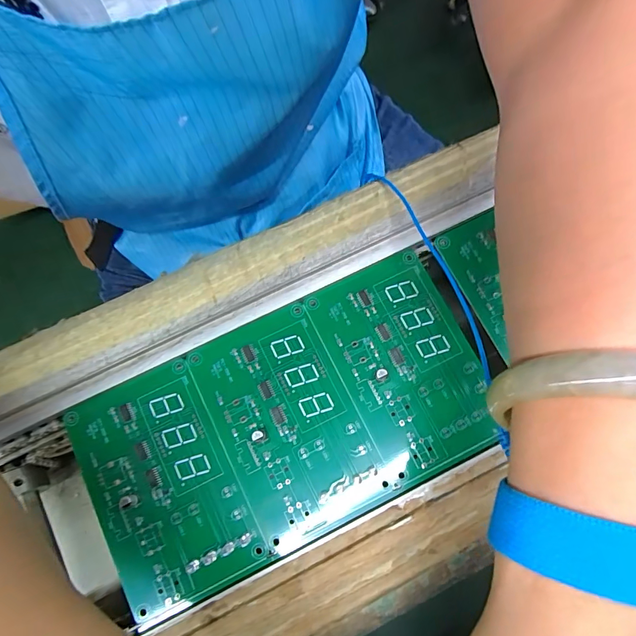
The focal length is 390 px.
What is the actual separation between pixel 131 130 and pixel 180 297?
0.087m

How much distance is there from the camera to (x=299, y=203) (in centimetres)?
36.9

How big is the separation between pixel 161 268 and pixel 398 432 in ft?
0.915

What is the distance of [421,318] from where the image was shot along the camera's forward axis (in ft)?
0.758

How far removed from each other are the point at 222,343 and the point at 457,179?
0.172m

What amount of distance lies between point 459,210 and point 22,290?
111.4 centimetres

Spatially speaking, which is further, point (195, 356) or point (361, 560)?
point (195, 356)

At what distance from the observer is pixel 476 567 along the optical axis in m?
0.176

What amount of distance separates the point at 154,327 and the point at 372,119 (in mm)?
320

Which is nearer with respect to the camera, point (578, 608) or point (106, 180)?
point (578, 608)

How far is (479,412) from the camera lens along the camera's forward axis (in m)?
0.210

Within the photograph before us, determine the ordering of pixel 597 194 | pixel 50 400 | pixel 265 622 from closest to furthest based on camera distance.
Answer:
pixel 597 194 → pixel 265 622 → pixel 50 400

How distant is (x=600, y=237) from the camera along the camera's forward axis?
0.115 metres

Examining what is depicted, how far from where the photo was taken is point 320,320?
0.766ft

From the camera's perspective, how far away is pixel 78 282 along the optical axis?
3.785ft

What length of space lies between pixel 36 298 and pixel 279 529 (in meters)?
1.086

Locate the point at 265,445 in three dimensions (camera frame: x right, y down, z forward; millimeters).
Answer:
(-29, 72, 212)

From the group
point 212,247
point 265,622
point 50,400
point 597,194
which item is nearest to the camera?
point 597,194

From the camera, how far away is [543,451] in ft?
0.357

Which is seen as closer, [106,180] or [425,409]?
[425,409]

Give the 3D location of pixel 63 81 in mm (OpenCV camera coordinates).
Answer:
(-109, -100, 191)

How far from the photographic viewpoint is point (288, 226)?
0.241 metres

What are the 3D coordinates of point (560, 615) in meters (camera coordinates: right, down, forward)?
(0.064, 0.078, 0.091)
